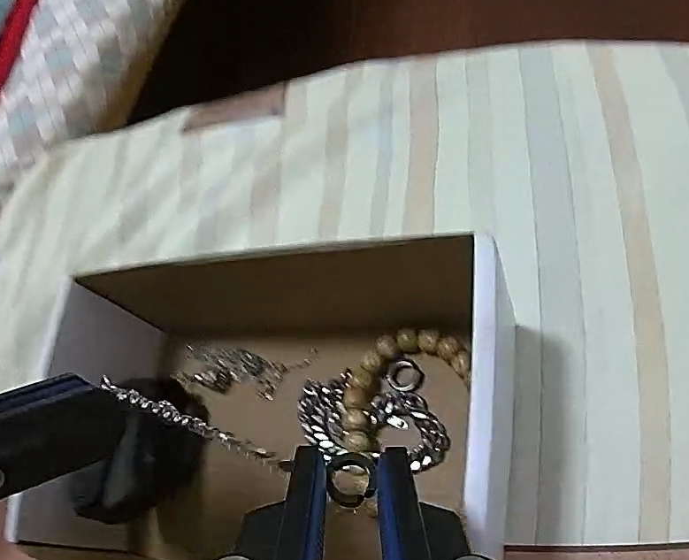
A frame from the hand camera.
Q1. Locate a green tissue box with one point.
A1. No green tissue box in this image

Q2. Which is closer to where the photo was taken from, the spot at pixel (259, 253) or the open white cardboard box at (487, 379)?
A2. The open white cardboard box at (487, 379)

